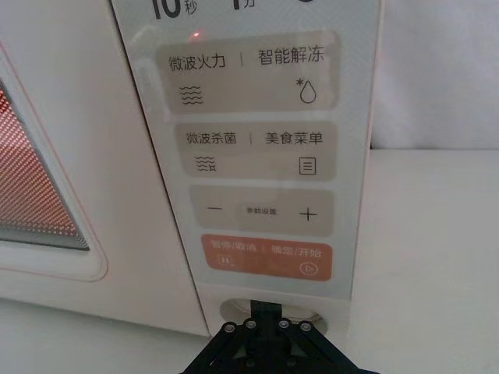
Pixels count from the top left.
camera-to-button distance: 14.4 centimetres
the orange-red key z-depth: 13.7 centimetres
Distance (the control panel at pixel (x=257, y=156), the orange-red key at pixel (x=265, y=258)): 5.1 centimetres
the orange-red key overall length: 5.8 centimetres
